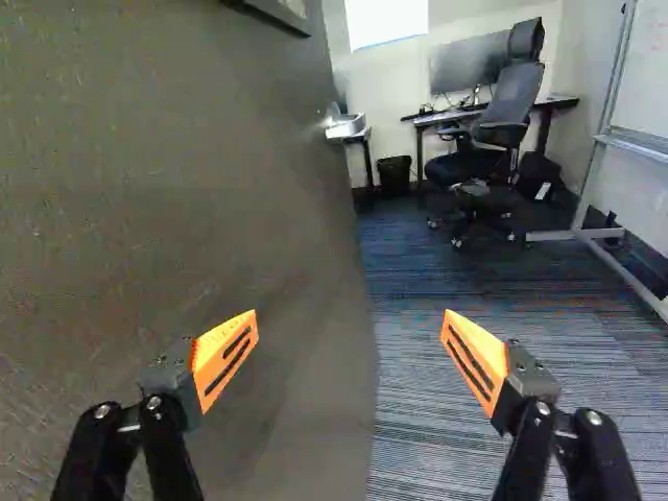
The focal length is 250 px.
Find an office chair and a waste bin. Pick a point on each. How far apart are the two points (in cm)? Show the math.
Office chair: at (491, 136), depth ≈ 157.5 cm
Waste bin: at (395, 177), depth ≈ 271.3 cm
Offset in the image plane ≈ 39.2 cm
Depth offset = 271.3 − 157.5 = 113.8 cm
Distance = √(offset in the image plane² + depth offset²) = √(39.2² + 113.8²) = 120.4 cm
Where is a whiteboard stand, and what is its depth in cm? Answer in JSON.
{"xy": [600, 235], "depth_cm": 149.9}
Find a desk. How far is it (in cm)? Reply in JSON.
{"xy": [438, 117], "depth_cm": 223.8}
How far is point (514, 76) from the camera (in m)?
1.50
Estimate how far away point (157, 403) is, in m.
0.10
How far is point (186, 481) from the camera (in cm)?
7.7
